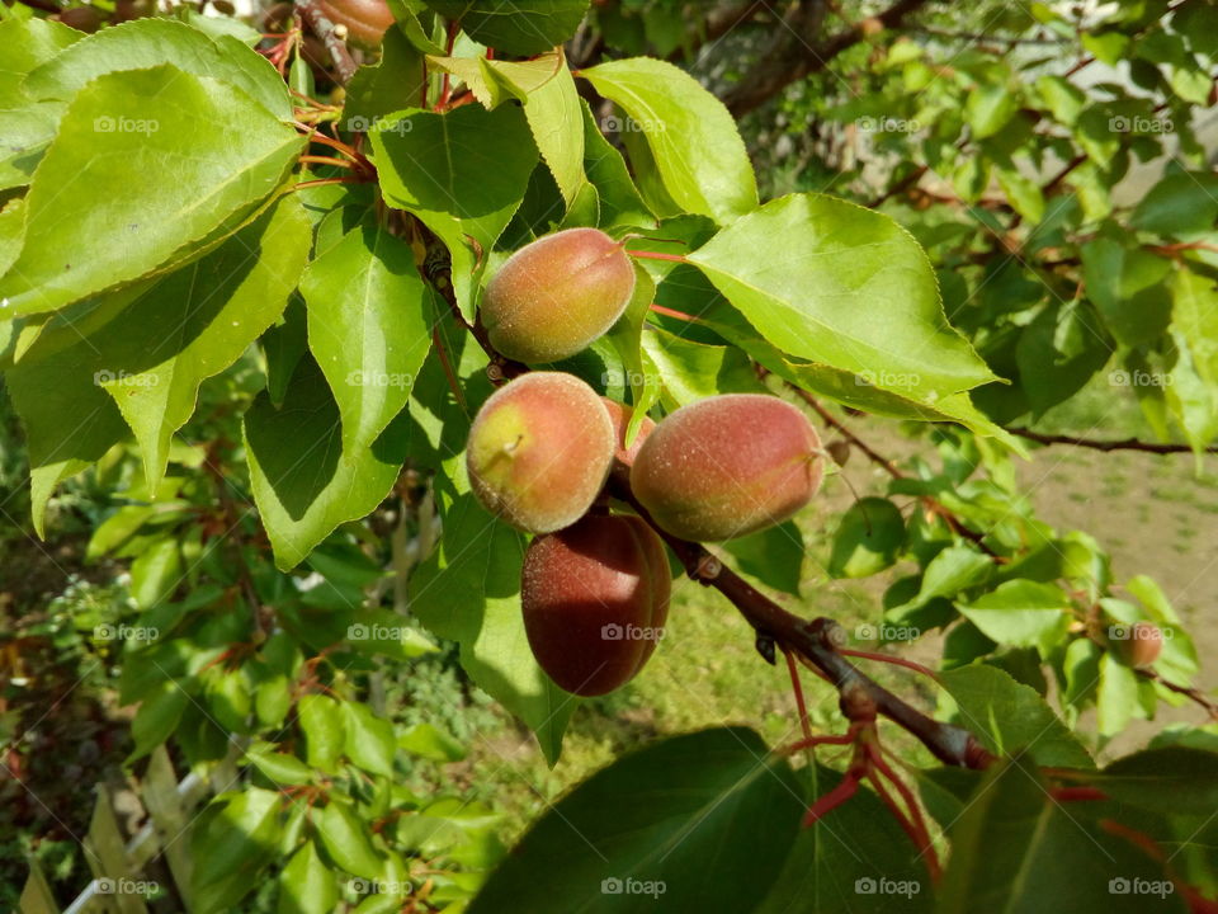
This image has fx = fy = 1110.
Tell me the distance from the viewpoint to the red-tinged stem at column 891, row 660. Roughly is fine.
Approximately 21 centimetres.
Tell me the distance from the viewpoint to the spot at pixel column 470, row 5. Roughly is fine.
Approximately 23 centimetres.
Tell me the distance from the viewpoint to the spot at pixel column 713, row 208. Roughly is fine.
Approximately 27 centimetres.
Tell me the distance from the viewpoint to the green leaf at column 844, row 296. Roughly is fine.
Approximately 24 centimetres.
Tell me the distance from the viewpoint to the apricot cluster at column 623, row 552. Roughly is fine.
Approximately 22 centimetres.
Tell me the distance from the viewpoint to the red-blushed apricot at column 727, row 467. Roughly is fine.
Approximately 21 centimetres.
